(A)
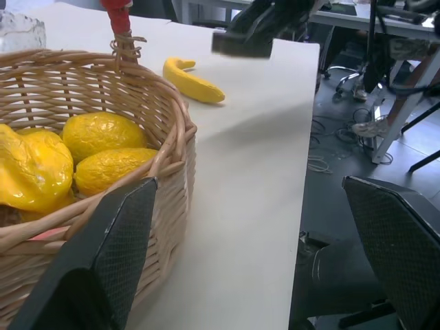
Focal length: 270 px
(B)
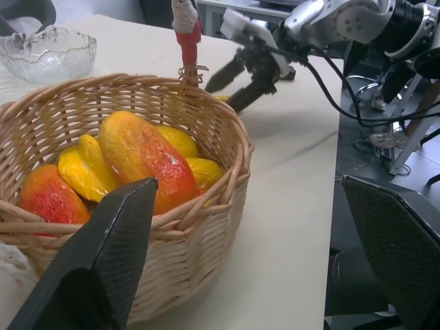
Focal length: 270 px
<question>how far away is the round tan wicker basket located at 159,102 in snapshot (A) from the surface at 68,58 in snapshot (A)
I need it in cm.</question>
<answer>8.8</answer>
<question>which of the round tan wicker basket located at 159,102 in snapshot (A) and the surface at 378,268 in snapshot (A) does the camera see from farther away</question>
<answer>round tan wicker basket located at 159,102 in snapshot (A)</answer>
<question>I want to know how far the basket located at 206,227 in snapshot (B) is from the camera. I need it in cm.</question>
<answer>15.8</answer>
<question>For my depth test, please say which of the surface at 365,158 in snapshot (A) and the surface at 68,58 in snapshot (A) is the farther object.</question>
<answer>surface at 365,158 in snapshot (A)</answer>
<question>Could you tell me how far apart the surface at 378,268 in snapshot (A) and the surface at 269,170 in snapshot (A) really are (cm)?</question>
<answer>22.3</answer>
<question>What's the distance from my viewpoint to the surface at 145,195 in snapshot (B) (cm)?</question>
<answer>9.0</answer>
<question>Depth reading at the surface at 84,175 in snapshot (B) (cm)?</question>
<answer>22.1</answer>
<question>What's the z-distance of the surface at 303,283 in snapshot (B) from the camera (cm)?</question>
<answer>23.6</answer>
